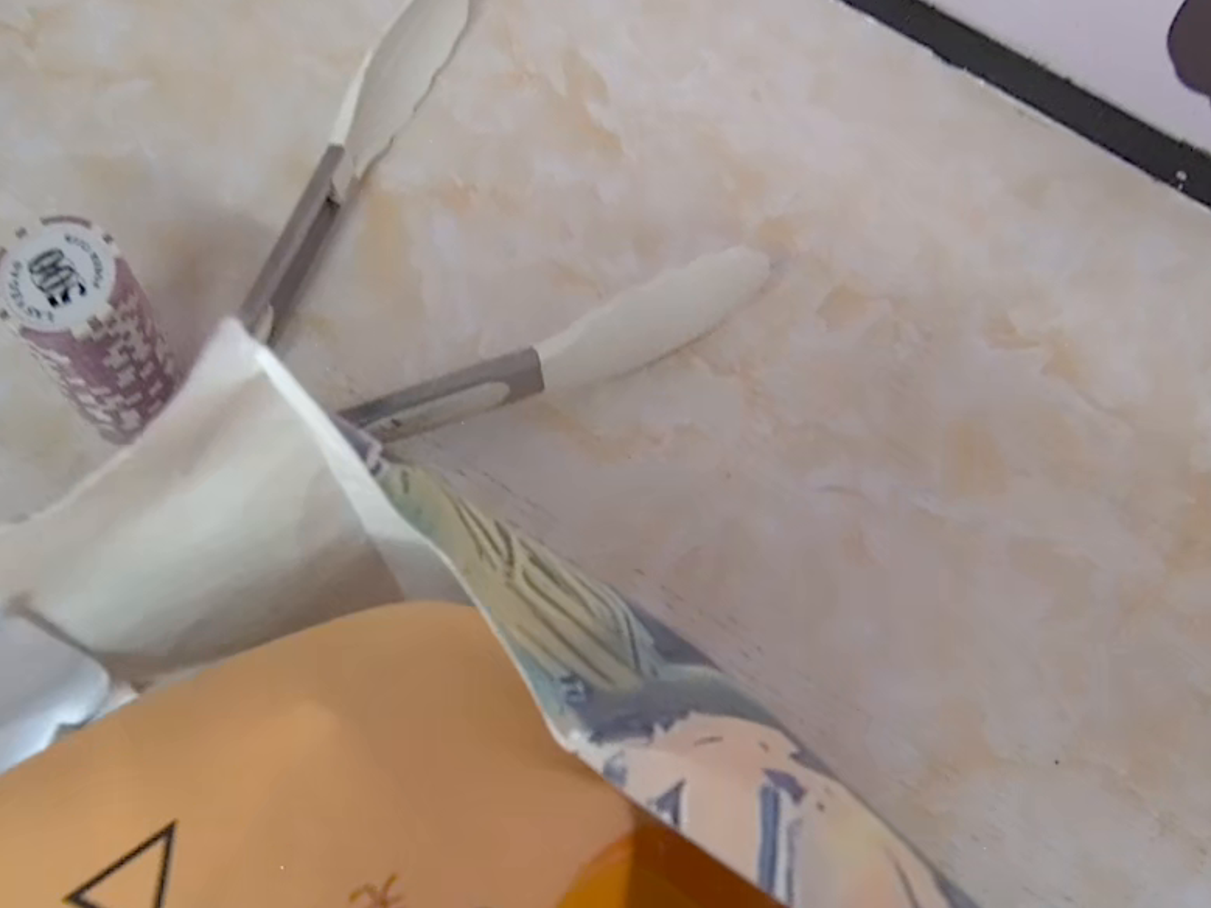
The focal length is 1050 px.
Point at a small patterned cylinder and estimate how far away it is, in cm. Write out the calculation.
Position in the image: (67, 289)
Endpoints: (43, 362), (138, 284)
Size in the image = sqrt((138 - 43)**2 + (362 - 284)**2) = 123 px
True size ~ 3.6 cm
Distance = focal length * true size / size in the image = 1050 * 3.6 / 123 = 30.7 cm
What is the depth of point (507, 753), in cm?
11.0
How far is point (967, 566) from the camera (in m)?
0.372
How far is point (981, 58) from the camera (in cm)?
44.7
